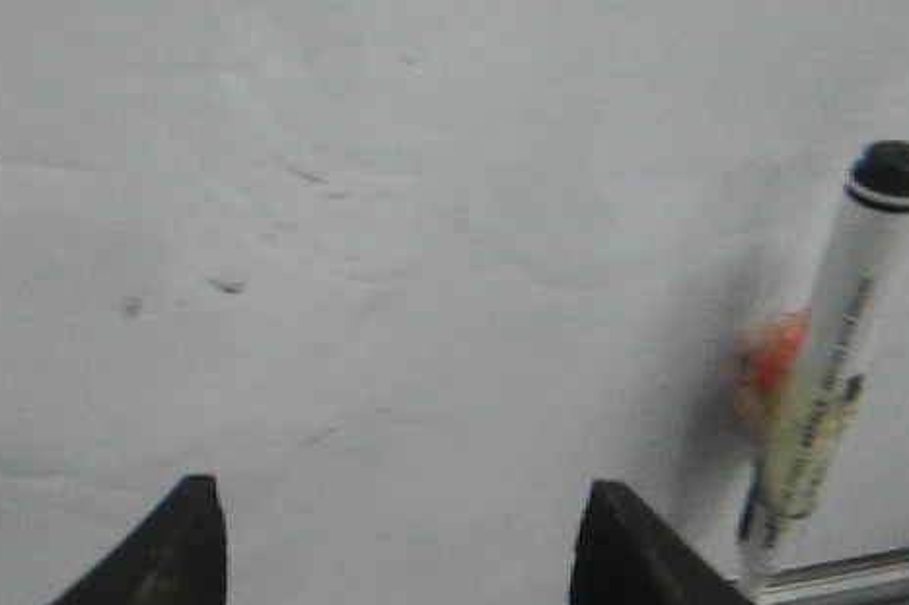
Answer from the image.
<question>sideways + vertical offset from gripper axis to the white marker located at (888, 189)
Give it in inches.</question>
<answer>Move 3.5 inches right and 1.0 inches up.</answer>
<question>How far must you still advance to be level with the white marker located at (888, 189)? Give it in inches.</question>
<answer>2.8 inches from the fingertips.</answer>
